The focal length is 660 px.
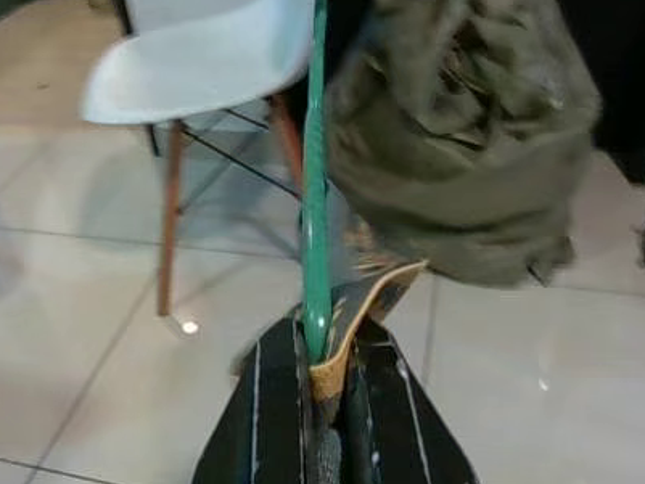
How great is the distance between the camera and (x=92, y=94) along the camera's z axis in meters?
1.03

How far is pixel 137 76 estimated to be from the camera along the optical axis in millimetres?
1076

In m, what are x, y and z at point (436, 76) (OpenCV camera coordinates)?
(0.180, -0.261, 1.061)

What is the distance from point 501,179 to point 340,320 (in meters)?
1.03

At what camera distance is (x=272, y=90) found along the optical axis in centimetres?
94.5

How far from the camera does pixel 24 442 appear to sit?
3.370 ft

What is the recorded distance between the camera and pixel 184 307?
1229 millimetres

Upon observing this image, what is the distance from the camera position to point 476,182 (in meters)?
1.09

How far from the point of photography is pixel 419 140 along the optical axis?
1109mm

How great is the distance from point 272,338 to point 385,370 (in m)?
0.02

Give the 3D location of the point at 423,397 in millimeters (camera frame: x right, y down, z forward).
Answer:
(12, 19, 81)

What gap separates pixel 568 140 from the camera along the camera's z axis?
1.06 meters

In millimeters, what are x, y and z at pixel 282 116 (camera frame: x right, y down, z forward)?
(-64, -202, 1069)

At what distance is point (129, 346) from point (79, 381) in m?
0.10

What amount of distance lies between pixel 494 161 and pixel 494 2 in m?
0.25

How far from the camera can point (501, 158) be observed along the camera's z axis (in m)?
1.05

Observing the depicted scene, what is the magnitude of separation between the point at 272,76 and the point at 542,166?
1.476 feet
